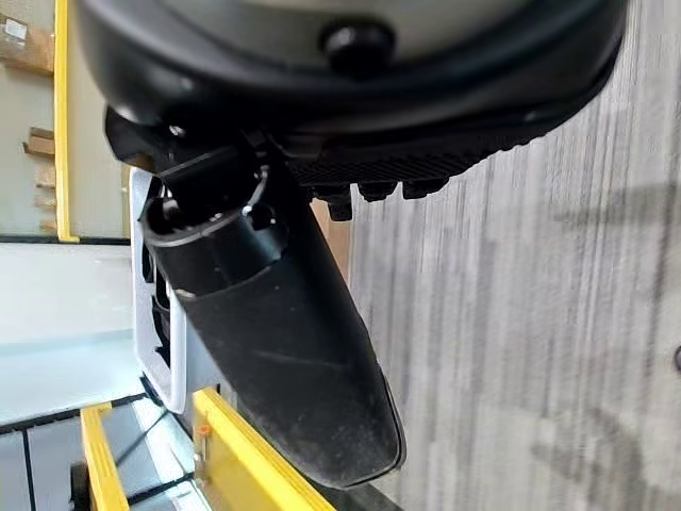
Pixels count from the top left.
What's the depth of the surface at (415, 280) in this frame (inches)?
approx. 31.3 inches
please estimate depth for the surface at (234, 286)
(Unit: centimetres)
approx. 6.6 centimetres
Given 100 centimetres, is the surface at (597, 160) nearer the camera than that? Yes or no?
yes
